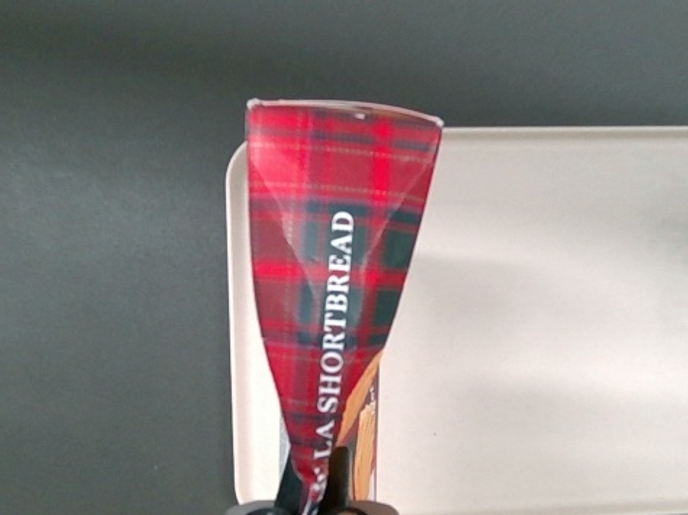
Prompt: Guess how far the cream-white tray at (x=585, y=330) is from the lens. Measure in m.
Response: Roughly 0.382 metres.

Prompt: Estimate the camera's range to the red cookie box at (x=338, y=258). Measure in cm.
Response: The red cookie box at (x=338, y=258) sits about 11.5 centimetres away.

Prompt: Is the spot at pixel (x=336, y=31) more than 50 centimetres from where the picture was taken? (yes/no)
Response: no

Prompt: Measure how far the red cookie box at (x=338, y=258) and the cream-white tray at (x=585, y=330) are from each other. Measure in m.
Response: It's about 0.320 metres.

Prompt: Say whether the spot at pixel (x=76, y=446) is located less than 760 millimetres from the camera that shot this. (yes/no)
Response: yes

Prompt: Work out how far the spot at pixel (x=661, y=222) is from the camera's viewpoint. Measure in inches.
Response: It's about 15.2 inches away.

